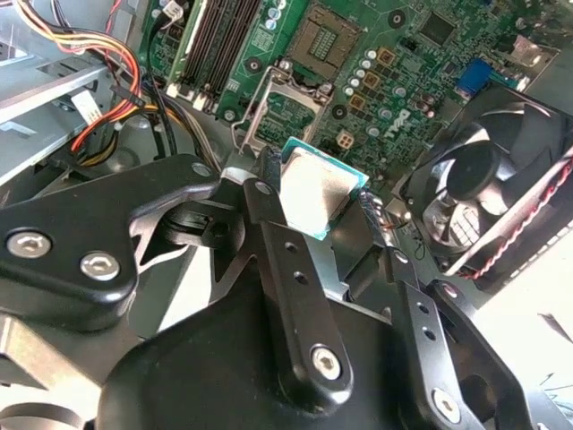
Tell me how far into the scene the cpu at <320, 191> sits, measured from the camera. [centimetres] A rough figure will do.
15 cm

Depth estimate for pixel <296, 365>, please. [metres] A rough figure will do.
0.06 m

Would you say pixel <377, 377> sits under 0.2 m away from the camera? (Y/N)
Y

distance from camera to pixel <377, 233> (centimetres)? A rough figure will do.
13 cm

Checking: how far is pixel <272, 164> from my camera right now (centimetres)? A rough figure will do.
13 cm

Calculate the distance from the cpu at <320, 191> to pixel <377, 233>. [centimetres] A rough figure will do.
3 cm

